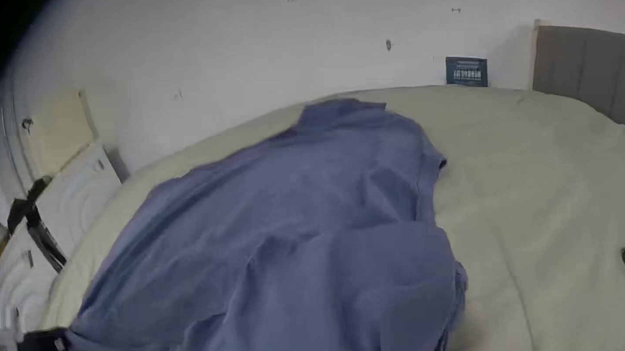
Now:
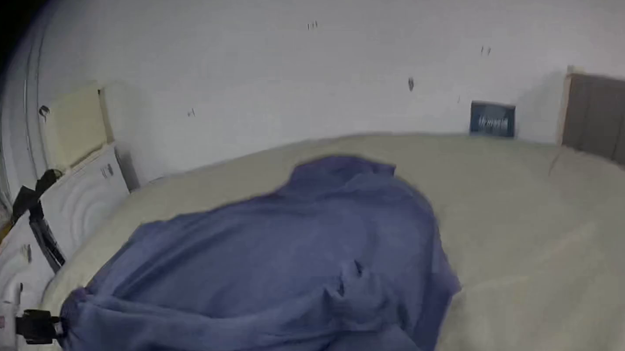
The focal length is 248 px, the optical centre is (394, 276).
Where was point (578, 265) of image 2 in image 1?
[537, 152]
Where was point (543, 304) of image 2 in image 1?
[511, 168]
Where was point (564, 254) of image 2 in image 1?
[526, 146]
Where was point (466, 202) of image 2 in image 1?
[446, 122]
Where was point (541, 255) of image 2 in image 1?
[507, 146]
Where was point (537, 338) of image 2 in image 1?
[509, 183]
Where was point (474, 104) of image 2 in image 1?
[449, 59]
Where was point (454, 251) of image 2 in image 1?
[441, 146]
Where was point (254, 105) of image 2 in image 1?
[241, 78]
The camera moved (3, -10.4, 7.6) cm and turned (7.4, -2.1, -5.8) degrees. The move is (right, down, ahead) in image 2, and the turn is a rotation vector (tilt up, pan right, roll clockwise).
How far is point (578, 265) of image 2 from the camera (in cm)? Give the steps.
In image 1: (537, 152)
Lens distortion: too large to triangulate
Depth ≈ 21.8 cm
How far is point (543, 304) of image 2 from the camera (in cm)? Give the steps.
In image 1: (511, 168)
Lens distortion: too large to triangulate
Depth ≈ 19.0 cm
